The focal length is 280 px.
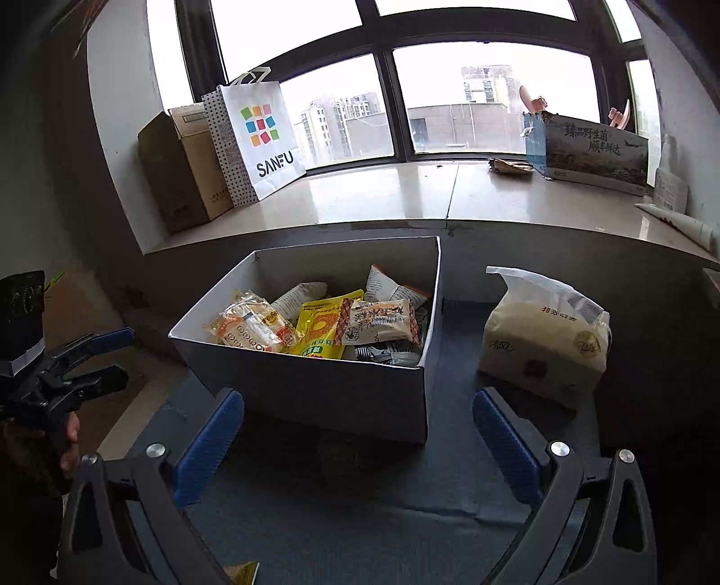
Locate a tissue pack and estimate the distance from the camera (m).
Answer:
(545, 342), 0.213 m

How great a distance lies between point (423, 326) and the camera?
31.3 centimetres

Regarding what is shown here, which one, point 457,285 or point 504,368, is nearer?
point 504,368

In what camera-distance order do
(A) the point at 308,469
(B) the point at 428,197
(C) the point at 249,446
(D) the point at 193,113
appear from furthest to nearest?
(D) the point at 193,113, (B) the point at 428,197, (C) the point at 249,446, (A) the point at 308,469

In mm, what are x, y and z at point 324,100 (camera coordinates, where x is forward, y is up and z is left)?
(762, 743, 107)

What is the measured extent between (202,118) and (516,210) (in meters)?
0.869

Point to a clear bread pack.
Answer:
[253,329]

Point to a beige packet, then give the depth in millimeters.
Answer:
(383, 321), 261 millimeters

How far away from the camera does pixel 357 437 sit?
0.267 metres

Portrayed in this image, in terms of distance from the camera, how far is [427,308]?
0.328m

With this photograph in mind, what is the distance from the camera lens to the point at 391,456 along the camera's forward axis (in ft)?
0.795

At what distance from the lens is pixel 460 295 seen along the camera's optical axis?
1.319ft

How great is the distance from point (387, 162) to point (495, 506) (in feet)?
3.049

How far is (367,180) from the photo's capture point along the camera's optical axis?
0.633 meters

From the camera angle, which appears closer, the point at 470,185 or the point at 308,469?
the point at 308,469

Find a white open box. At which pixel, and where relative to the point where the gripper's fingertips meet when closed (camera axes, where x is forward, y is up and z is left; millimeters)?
(324, 388), offset (93, -27, 26)

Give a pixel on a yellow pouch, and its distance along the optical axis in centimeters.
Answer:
(322, 331), 29.5 centimeters

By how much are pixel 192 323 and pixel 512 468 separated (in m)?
0.356

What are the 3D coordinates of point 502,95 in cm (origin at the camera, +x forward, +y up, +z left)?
(55.1, 65.2, -44.6)

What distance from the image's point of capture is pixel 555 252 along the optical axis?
11.56 inches

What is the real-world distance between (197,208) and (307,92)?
567 mm

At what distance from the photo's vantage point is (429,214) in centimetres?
36.2
